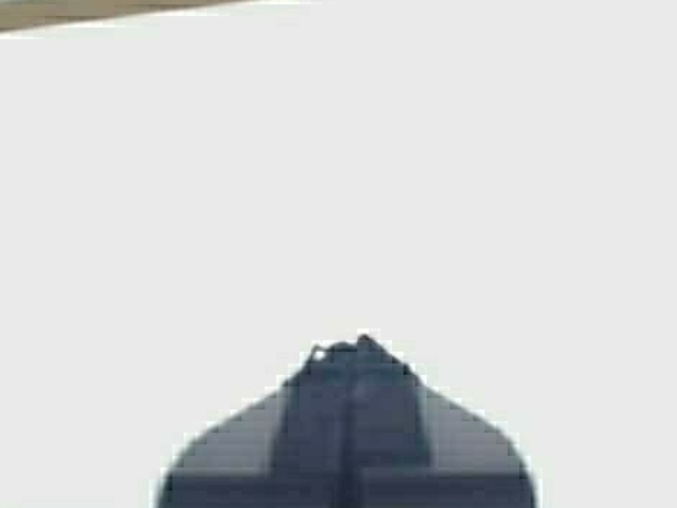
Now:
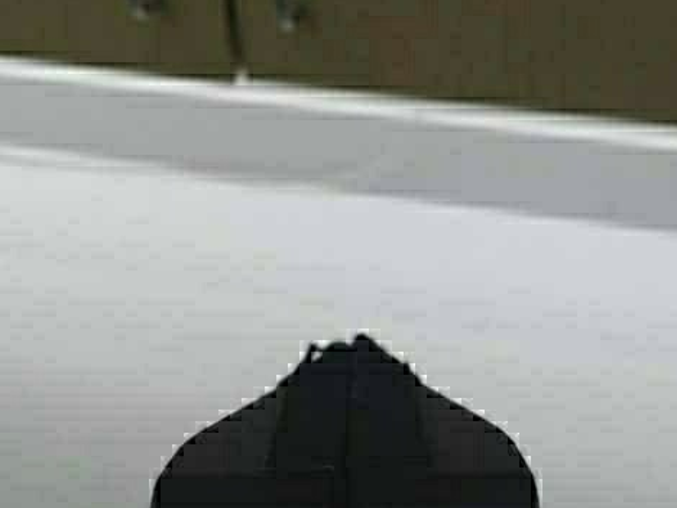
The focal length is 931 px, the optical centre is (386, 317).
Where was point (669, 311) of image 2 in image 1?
out of view
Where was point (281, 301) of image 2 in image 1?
[370, 256]
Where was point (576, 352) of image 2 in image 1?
out of view
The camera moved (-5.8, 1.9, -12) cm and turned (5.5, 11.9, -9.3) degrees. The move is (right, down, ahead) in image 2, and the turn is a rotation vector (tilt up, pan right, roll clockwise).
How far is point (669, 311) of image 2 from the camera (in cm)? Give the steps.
Same point in image 1: out of view, so can't triangulate
Depth by eye ≈ 74.3 cm
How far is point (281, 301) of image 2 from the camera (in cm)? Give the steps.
Same point in image 1: (370, 256)
Lens distortion: small
Corrected for the turn = (370, 256) rotated by (-5.5, -11.9, 9.3) degrees = (177, 327)
Shift in x = 177 − 281 = -104 px
Pixels from centre = 177 − 386 = -209 px
Depth = (focal length × move right − pixels from centre × move ahead) ÷ shift = (931 × (-5.8) − (-209) × (-12)) ÷ (-104) = (-5399.8 − 2508) ÷ (-104) = -7907.8 ÷ (-104) = 76.0 cm
